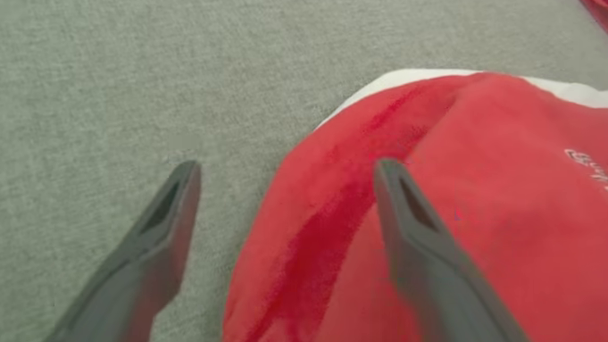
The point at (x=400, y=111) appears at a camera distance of 18.0 cm.
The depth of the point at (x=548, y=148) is 17.3 cm.
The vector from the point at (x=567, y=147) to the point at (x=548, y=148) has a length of 3.9 cm.
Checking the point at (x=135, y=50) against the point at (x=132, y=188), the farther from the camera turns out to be the point at (x=135, y=50).
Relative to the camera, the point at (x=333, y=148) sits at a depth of 15.5 cm.
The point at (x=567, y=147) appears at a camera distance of 20.3 cm.
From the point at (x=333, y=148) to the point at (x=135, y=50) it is 8.5 cm.
